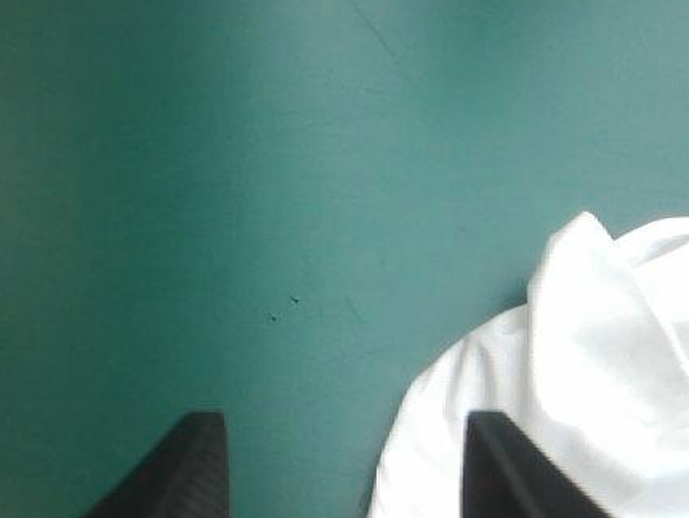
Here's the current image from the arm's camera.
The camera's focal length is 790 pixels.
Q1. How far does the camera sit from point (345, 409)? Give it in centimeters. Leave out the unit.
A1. 33.3

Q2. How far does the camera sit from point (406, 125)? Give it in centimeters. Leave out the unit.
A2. 39.1

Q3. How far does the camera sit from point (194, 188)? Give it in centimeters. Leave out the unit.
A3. 37.1

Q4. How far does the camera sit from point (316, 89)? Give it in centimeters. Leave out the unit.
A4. 39.7

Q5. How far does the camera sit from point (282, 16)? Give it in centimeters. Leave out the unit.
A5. 41.5

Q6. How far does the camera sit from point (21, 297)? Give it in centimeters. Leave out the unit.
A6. 34.5

